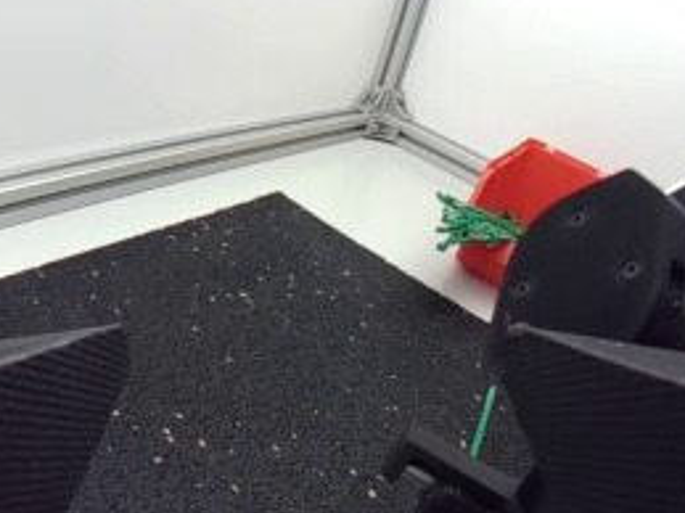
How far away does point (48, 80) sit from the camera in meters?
0.497

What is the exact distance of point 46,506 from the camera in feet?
0.250

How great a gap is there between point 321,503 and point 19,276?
0.930 ft

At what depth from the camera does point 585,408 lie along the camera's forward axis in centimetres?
8.2

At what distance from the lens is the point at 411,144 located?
959 mm

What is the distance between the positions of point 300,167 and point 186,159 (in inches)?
7.00

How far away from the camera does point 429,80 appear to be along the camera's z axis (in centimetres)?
93.6

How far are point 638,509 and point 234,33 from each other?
2.233 ft

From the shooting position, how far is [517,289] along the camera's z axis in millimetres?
174

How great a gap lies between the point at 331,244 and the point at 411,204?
0.207 metres

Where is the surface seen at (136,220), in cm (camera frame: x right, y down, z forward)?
(-20.1, -3.2, 56.2)

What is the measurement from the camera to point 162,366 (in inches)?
15.80

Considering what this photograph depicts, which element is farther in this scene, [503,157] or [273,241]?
[503,157]

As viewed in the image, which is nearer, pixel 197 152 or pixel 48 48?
pixel 48 48

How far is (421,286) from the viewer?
591 mm

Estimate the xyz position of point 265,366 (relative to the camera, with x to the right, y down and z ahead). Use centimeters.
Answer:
(-5.5, 8.1, 43.3)

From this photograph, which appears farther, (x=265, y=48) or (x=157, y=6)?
(x=265, y=48)
